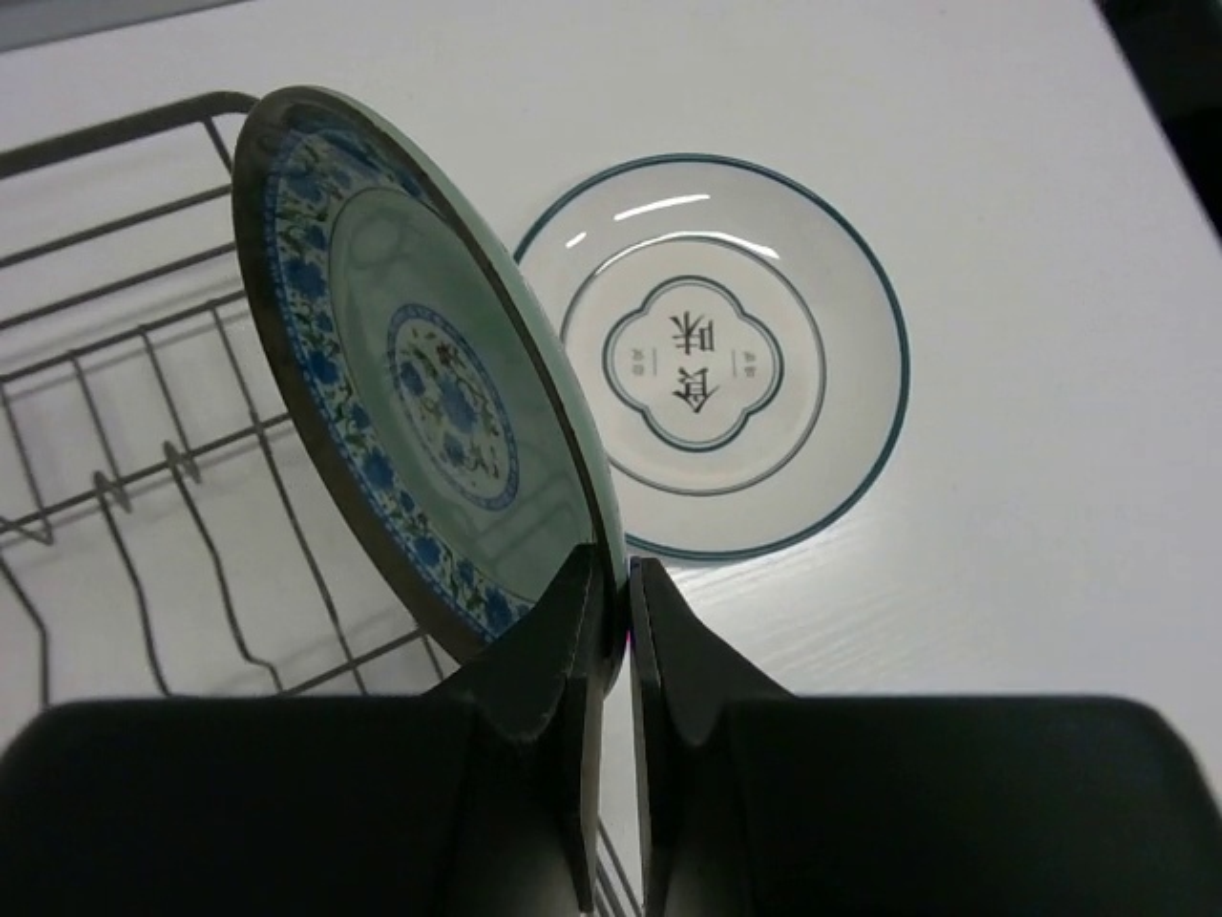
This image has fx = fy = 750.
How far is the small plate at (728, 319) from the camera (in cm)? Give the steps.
Physical span ≈ 20.7 cm
Edges: (658, 156), (807, 535)
Span in the image = √((807 − 658)² + (535 − 156)²) = 407 px
Distance = focal length × physical span ÷ span in the image = 750 × 20.7 ÷ 407 = 38.1 cm
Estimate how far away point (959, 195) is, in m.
0.415
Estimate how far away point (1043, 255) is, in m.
0.415
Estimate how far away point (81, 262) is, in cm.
34.8
